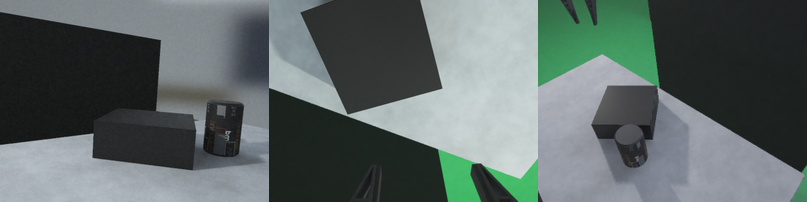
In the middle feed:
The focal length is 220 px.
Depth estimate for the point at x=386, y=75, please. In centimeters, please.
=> 36.6 centimeters or so.
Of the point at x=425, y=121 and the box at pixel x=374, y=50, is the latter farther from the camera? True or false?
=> False
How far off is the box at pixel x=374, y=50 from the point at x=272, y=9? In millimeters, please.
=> Approximately 211 millimeters.
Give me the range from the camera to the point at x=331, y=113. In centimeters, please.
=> The camera is 106.8 centimeters from the point at x=331, y=113.
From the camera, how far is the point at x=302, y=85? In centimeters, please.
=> The point at x=302, y=85 sits about 45.2 centimeters away.
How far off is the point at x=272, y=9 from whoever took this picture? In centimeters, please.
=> Roughly 39.4 centimeters.
